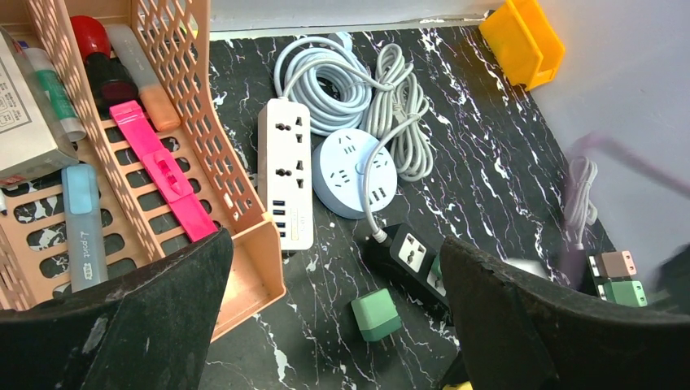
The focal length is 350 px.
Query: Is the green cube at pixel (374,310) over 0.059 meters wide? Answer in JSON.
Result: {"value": false}
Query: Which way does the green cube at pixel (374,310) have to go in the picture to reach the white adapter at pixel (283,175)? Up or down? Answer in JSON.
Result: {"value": "up"}
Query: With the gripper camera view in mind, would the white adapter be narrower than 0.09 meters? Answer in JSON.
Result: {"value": true}
